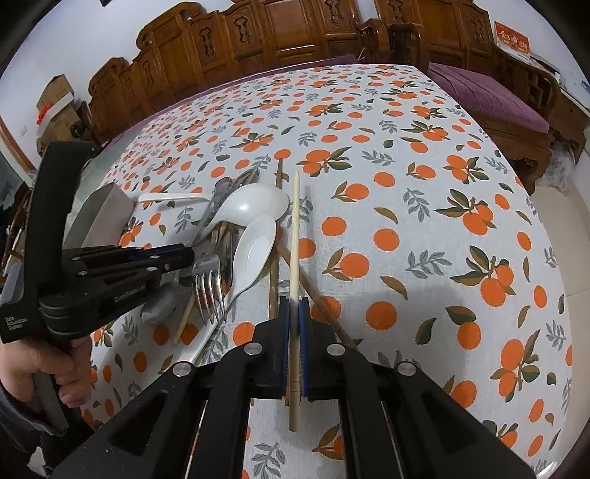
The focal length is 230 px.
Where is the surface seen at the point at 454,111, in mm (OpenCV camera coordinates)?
(263, -224, 249)

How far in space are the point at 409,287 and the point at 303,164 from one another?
16.9cm

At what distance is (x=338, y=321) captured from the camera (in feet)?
0.485

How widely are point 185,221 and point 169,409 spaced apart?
0.225 meters

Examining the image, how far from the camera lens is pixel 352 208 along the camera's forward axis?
194mm

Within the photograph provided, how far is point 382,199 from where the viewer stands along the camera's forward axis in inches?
7.52

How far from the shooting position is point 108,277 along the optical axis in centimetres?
10.1

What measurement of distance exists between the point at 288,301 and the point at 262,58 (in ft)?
4.188

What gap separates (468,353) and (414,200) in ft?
0.452

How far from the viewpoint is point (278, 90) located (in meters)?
0.399

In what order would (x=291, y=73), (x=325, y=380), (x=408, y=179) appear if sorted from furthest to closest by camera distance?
(x=291, y=73) → (x=408, y=179) → (x=325, y=380)

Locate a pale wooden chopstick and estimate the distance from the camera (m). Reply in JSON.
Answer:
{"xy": [294, 235], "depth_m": 0.158}

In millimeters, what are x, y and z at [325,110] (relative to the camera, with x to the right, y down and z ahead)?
(49, -213, 301)

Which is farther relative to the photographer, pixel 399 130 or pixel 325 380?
pixel 399 130

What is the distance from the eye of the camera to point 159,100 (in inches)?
42.12

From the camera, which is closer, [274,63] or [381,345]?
[381,345]

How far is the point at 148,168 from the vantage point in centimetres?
35.8

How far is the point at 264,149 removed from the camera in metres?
0.274
